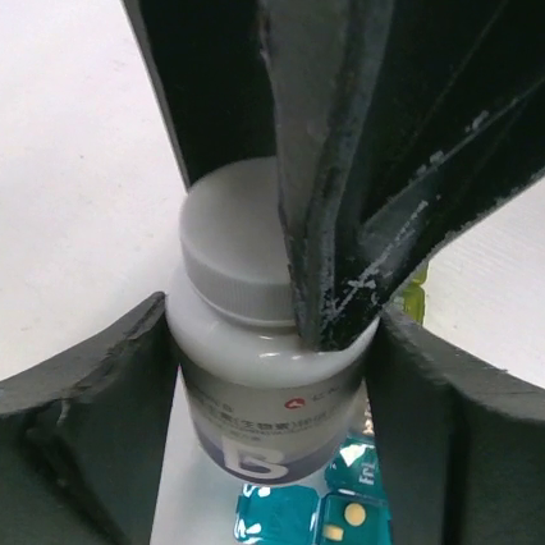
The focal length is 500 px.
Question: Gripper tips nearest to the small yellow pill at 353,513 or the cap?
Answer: The cap.

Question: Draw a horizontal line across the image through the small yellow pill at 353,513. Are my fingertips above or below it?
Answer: Above.

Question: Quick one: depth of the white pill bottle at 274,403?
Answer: 110 millimeters.

